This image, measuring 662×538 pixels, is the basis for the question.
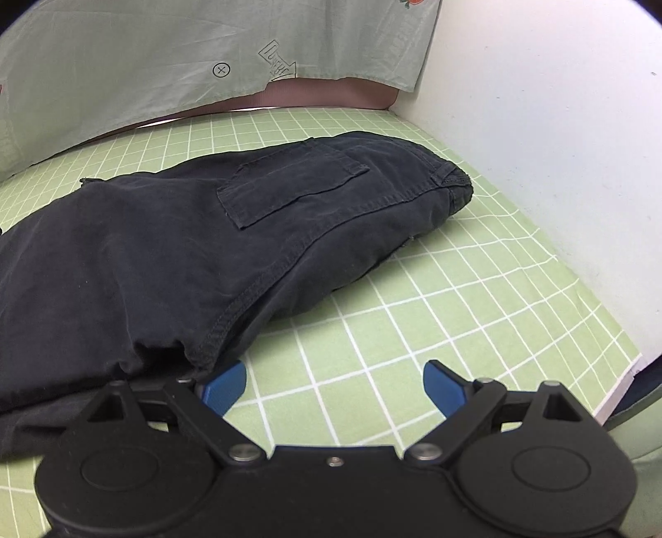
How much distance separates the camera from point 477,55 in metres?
0.355

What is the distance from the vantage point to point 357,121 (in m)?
0.534

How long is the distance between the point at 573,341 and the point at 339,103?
612mm

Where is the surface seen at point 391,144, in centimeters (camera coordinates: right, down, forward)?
(6.0, -15.9, 31.2)

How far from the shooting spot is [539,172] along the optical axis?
1.101ft

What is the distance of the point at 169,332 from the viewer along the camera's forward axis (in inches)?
6.68

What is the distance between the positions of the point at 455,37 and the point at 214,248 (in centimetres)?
53.1

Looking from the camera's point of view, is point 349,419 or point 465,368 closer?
point 349,419

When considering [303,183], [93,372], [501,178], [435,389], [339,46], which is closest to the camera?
[435,389]

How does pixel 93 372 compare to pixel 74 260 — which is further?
pixel 74 260

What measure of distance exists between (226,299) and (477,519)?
0.196m

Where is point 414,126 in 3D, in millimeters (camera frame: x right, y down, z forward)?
(160, -335, 563)

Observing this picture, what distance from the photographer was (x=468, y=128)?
1.430 feet

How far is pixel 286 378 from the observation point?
7.63 inches

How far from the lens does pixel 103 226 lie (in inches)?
8.01

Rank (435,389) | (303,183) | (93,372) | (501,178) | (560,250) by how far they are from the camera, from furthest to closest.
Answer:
(501,178), (560,250), (303,183), (93,372), (435,389)

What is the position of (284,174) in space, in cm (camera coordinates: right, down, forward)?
(-5.2, -11.0, 28.2)

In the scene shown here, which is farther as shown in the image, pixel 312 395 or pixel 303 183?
pixel 303 183

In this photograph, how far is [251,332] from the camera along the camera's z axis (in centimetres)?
19.8

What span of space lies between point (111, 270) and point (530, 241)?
0.462m

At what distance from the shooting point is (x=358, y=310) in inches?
9.39

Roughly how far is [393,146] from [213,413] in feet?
1.043

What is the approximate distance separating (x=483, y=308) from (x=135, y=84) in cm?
60.8
